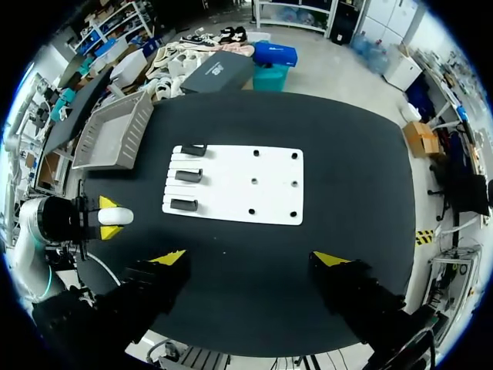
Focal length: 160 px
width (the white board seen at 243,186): 15.7 cm
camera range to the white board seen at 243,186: 32.4 cm
